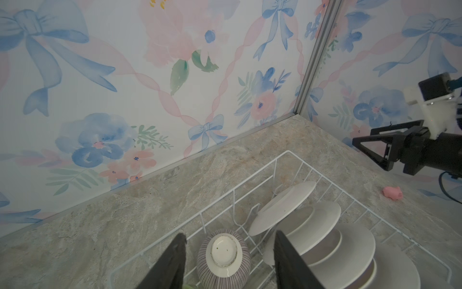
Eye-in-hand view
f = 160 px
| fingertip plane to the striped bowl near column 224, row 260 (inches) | 4 |
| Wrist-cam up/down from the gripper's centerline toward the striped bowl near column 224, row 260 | down |
